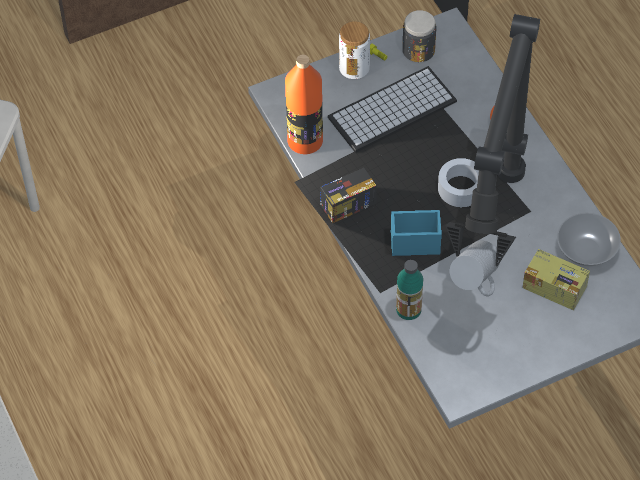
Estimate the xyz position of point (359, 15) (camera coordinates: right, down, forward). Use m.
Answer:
(0.124, -0.703, 6.040)

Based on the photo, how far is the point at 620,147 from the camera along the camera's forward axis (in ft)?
18.813

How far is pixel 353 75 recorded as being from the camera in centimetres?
487.5

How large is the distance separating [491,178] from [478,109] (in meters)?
0.680

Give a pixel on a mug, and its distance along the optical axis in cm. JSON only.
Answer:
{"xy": [475, 267], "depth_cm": 421.1}

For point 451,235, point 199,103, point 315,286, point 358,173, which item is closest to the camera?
point 451,235

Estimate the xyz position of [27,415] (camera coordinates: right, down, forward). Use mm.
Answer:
(-795, 477, 5241)

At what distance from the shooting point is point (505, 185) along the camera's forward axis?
4.699 metres

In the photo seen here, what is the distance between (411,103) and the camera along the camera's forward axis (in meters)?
4.826

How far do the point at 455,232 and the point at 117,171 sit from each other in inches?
67.54

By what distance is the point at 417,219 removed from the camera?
457.6 cm

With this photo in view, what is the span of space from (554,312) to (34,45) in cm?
221.0

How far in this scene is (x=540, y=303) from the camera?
14.780 feet

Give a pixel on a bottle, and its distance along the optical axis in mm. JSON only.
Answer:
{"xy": [304, 107], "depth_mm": 4608}

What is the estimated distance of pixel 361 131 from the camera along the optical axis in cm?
477.7

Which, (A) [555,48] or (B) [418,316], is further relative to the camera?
(A) [555,48]

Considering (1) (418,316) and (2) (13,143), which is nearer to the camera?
(1) (418,316)

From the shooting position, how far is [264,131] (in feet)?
18.977

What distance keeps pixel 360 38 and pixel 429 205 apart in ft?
1.515
